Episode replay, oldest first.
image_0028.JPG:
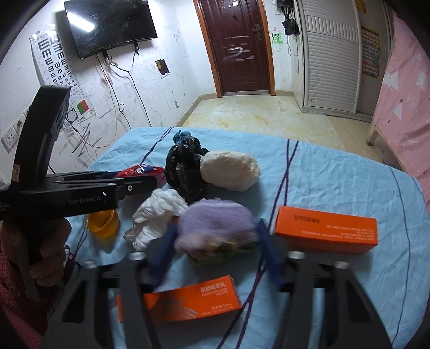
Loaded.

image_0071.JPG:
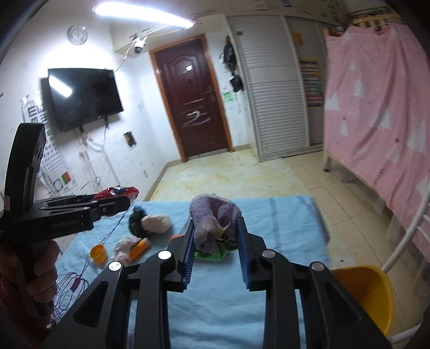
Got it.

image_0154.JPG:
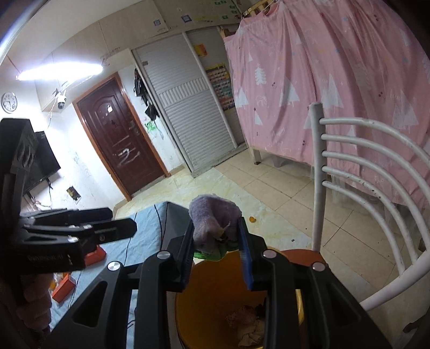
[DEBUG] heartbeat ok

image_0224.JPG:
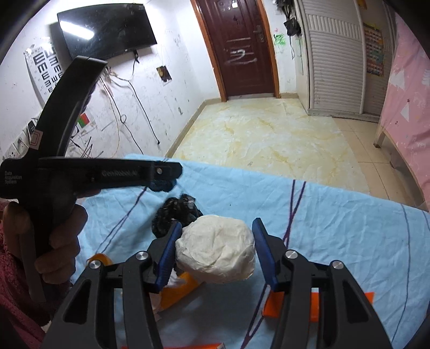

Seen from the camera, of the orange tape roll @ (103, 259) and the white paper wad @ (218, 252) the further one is the orange tape roll.
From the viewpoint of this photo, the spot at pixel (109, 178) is 0.08 m away.
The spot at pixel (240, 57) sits 1.77 m from the camera.
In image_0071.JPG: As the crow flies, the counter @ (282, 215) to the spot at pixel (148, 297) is 0.26 m.
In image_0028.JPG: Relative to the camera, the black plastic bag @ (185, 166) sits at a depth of 0.15 m.
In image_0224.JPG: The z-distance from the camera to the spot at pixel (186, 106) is 1.92 m.
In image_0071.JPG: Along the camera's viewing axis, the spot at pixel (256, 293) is 0.17 m out.
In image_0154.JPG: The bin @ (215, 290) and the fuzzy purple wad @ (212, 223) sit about 0.34 m from each other.
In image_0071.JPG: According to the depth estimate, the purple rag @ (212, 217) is 0.12 m from the camera.
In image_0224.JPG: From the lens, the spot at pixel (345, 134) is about 1.26 m away.
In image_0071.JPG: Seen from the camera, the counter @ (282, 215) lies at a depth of 0.27 m.
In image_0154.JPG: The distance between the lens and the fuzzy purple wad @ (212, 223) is 0.11 m.
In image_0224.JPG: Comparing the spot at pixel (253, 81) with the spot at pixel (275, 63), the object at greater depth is the spot at pixel (253, 81).
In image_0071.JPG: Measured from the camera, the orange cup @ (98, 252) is 0.27 m away.
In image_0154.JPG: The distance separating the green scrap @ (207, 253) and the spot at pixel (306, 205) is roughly 1.23 m.
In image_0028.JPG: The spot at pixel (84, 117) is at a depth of 0.71 m.
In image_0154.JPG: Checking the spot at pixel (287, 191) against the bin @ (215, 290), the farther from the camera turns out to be the spot at pixel (287, 191).
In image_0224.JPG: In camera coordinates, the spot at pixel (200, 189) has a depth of 0.21 m.
